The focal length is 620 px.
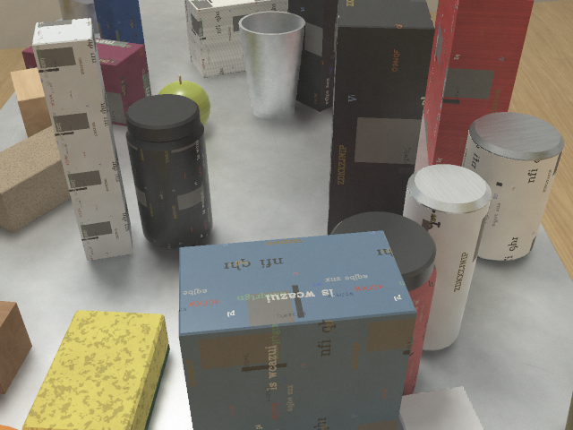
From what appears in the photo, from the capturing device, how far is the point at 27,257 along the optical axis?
0.545 m

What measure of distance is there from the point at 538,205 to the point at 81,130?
365 millimetres

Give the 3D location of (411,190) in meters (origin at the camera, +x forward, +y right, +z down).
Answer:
(0.397, 0.080, -0.016)

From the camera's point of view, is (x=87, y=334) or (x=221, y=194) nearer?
(x=87, y=334)

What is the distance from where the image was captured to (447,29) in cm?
59.8

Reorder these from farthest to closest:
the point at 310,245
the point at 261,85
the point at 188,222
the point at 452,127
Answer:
the point at 261,85
the point at 452,127
the point at 188,222
the point at 310,245

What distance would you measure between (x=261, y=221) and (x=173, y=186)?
0.108 m

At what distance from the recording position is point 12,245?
0.558 m

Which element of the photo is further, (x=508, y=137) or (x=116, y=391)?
(x=508, y=137)

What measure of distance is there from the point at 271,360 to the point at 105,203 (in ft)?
0.955

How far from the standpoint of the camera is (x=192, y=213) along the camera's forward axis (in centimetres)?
53.1

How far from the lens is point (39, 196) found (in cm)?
58.3

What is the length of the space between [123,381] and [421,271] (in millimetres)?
198

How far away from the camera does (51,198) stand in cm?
59.6

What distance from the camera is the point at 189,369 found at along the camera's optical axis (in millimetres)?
264

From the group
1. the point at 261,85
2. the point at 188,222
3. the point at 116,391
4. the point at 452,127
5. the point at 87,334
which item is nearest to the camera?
the point at 116,391

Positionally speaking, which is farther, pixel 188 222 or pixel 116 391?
pixel 188 222

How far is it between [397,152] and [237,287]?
0.210m

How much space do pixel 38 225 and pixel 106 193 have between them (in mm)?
118

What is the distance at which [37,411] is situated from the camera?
375 millimetres

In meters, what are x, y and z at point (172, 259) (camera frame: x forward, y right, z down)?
(0.543, -0.100, 0.039)

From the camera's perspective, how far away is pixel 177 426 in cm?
40.9

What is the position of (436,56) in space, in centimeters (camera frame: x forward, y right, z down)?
(66.9, 16.1, -17.0)
